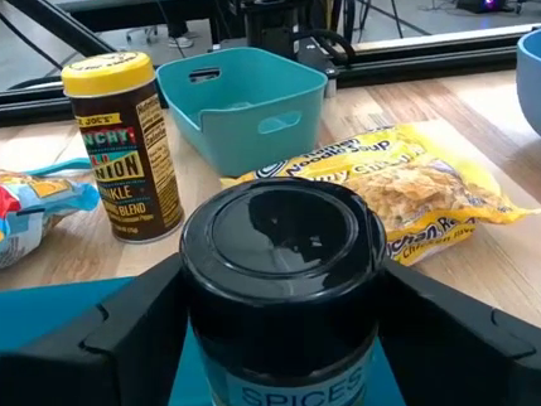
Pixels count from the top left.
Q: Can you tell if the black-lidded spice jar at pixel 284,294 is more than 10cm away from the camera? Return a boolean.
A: False
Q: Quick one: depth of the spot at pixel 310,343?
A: 7.9cm.
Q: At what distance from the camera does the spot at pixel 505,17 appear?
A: 395.2cm.
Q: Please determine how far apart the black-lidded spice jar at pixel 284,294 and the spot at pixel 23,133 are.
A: 44.6cm.
